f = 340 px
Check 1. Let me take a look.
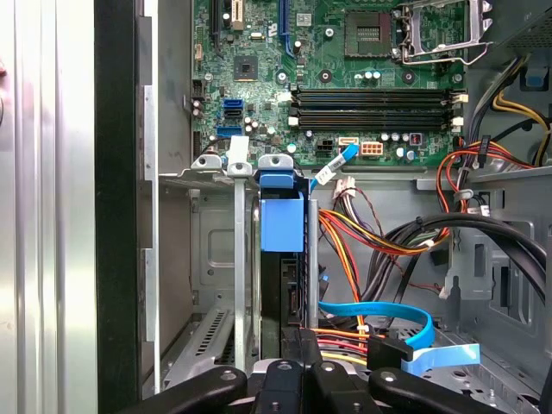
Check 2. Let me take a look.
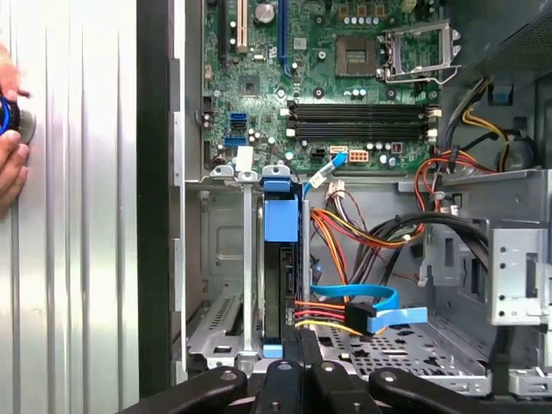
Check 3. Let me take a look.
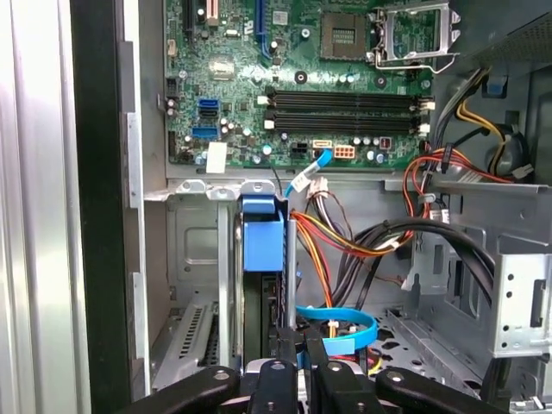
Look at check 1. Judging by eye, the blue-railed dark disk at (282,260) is 0.175 m from the camera.
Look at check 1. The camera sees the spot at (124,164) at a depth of 0.155 m.
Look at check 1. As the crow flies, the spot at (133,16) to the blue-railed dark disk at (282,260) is 0.134 m.
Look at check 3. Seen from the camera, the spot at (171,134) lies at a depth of 0.301 m.
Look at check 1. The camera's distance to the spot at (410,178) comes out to 0.319 m.
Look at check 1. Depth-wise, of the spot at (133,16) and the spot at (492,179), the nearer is the spot at (133,16).
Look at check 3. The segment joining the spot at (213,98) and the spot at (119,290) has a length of 0.201 m.
